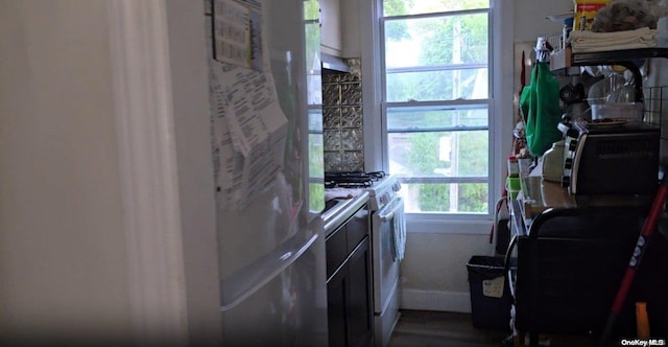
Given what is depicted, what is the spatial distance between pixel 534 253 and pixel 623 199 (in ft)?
1.19

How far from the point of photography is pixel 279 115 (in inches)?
43.2

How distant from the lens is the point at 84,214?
764mm

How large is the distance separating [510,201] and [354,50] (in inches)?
53.7

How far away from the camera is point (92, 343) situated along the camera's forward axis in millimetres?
801

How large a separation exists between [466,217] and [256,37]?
2555 mm

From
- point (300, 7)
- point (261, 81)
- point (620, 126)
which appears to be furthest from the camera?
point (620, 126)

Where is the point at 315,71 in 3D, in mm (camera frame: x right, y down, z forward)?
(-51, -284, 1459)

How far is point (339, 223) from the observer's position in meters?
2.13

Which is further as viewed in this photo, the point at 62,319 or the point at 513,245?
the point at 513,245

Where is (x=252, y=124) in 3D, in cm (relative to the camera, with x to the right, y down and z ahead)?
(-15, -9, 96)

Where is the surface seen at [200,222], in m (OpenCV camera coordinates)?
(-0.20, 0.07, 0.80)

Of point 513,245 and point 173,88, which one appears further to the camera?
point 513,245

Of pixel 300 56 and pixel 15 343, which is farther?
pixel 300 56

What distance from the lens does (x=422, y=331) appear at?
3102 millimetres

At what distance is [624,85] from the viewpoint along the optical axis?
6.85ft

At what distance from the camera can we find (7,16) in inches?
30.6

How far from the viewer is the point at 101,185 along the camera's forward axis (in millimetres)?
743

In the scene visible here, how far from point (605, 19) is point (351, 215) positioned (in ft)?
4.07

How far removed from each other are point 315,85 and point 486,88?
80.8 inches

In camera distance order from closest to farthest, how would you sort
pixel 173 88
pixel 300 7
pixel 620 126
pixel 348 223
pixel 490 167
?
pixel 173 88 < pixel 300 7 < pixel 620 126 < pixel 348 223 < pixel 490 167

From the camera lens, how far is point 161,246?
73cm

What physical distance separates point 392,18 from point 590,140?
1.94 metres
